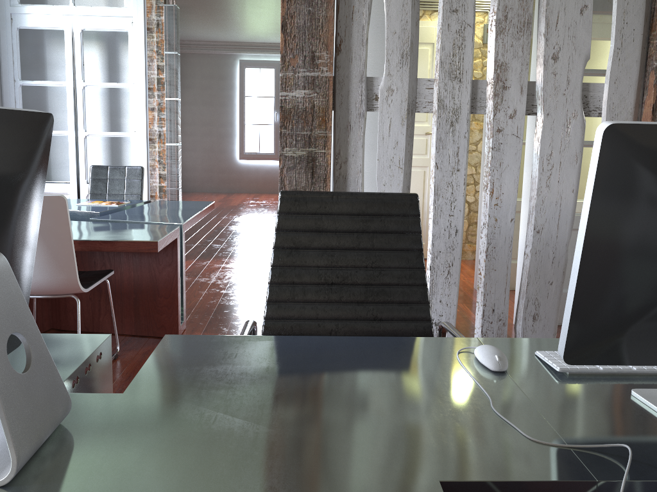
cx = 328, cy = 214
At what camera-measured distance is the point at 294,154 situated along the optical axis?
1941mm

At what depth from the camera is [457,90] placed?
1974mm

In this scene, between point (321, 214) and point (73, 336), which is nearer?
point (73, 336)

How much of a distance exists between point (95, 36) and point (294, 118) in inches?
164

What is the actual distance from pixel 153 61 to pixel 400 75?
3617 millimetres

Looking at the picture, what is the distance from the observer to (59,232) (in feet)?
7.96

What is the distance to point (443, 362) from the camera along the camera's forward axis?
3.80 feet

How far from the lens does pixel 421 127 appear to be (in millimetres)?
5451

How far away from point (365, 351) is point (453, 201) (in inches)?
37.8

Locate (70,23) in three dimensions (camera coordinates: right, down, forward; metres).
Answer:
(-2.23, -1.66, 4.92)

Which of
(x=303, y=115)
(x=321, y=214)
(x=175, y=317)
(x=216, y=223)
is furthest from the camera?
(x=216, y=223)

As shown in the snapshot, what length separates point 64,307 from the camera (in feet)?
11.1

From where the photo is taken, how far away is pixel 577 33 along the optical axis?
6.44ft

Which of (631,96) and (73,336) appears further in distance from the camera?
(631,96)

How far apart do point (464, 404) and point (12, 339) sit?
0.77 meters

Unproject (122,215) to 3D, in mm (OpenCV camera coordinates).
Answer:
(-1311, 8, 3611)

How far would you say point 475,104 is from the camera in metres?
2.00

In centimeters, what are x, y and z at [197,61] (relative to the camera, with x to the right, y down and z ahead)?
(-261, -306, 1134)

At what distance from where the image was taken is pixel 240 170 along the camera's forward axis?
11672 mm

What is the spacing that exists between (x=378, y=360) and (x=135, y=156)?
174 inches

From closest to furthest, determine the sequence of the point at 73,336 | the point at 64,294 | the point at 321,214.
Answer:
the point at 73,336
the point at 321,214
the point at 64,294

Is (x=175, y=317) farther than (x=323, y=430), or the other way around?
(x=175, y=317)

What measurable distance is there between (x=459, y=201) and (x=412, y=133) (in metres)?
0.30
